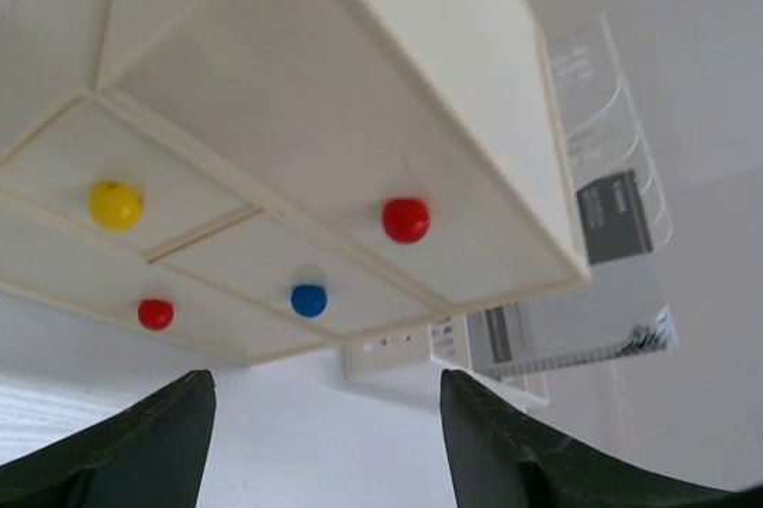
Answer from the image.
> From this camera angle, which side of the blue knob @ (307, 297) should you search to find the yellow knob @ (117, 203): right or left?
left
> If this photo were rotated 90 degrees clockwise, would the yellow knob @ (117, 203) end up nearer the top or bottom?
top
